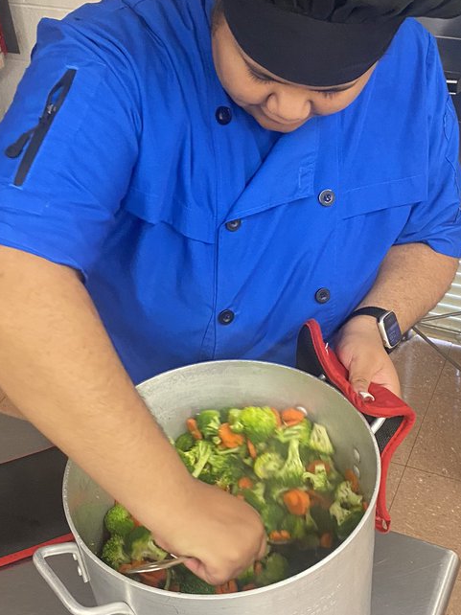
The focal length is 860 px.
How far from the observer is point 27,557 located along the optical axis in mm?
900

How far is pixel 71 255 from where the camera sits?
0.71m

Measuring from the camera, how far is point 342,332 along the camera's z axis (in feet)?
3.32

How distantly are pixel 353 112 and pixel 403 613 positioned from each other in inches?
21.1

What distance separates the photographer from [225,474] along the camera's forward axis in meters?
0.80

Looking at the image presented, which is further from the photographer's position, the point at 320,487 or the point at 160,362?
the point at 160,362

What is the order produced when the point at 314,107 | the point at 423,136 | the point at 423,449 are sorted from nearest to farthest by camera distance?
1. the point at 314,107
2. the point at 423,136
3. the point at 423,449

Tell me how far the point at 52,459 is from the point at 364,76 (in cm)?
54

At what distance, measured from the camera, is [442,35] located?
4.71ft

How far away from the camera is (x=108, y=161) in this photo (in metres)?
0.79

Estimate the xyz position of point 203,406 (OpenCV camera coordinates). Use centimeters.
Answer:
(-3, 10, 83)

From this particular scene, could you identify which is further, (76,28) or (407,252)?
(407,252)

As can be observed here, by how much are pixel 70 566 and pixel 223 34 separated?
22.1 inches

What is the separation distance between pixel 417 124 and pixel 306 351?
303mm

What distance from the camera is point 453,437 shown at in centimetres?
212

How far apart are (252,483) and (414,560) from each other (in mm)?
234

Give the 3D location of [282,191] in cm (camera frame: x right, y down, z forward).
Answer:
(6, -12, 92)

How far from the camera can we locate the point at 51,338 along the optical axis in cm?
67

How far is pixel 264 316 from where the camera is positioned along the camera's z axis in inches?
39.5

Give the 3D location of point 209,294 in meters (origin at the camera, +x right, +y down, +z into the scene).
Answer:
(-0.02, -0.01, 0.97)

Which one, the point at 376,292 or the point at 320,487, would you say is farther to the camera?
the point at 376,292

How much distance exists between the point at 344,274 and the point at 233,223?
0.18 m

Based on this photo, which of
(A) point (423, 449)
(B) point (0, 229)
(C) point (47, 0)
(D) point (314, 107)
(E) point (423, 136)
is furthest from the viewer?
(C) point (47, 0)
